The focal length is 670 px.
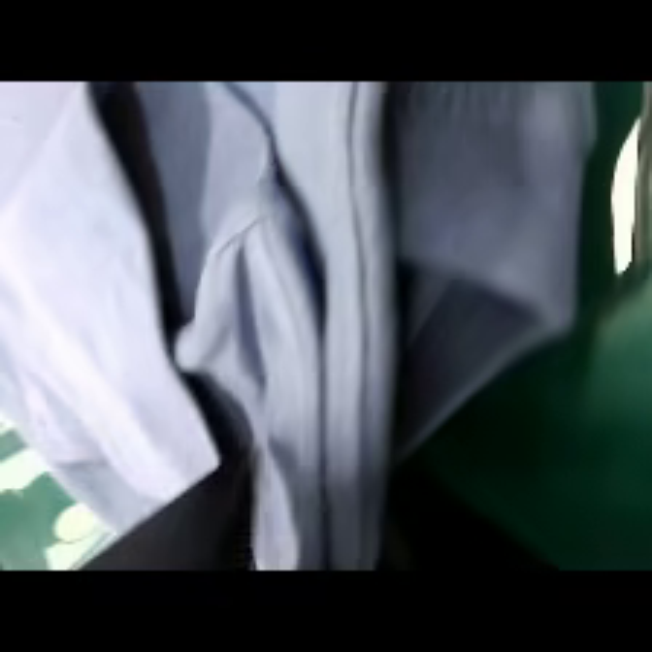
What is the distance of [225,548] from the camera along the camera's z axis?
0.113 meters
